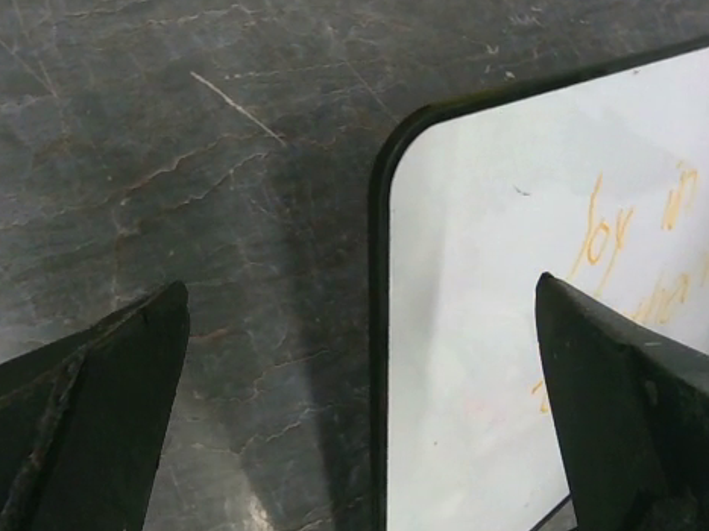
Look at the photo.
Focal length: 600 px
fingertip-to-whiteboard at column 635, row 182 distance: 19.1 cm
